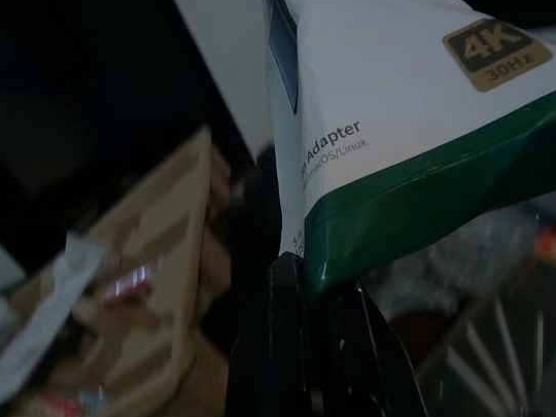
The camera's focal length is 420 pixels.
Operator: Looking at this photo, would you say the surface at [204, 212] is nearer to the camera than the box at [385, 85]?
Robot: Nope
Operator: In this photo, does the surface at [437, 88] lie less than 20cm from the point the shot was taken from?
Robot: Yep
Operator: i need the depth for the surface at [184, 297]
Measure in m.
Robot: 0.246
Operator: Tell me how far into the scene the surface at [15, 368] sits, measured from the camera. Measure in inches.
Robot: 11.2
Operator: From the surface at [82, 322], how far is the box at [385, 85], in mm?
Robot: 285
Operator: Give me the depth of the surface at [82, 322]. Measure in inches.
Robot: 11.9
